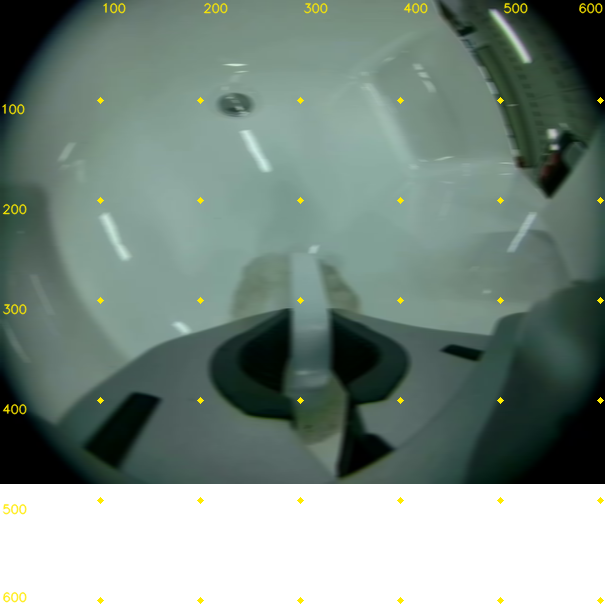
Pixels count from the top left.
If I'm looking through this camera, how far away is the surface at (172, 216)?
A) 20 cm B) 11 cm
A
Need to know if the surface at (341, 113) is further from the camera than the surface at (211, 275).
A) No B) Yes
B
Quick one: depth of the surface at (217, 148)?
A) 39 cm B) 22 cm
B
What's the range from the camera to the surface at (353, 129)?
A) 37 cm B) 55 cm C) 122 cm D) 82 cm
A
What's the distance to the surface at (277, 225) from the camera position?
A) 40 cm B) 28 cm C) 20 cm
B
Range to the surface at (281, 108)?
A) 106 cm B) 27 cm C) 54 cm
B
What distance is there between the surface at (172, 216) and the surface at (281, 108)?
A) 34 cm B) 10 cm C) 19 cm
A
